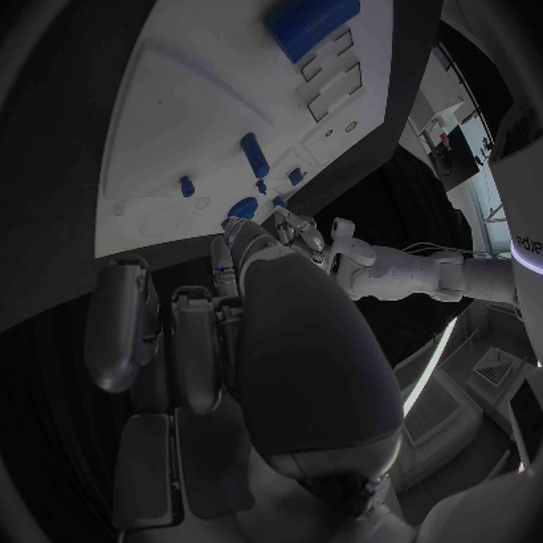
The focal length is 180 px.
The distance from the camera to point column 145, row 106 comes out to 7.7cm.
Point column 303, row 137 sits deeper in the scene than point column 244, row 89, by 10.7cm.
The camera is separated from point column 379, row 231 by 107.1cm.
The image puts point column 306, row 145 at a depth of 24.0cm.
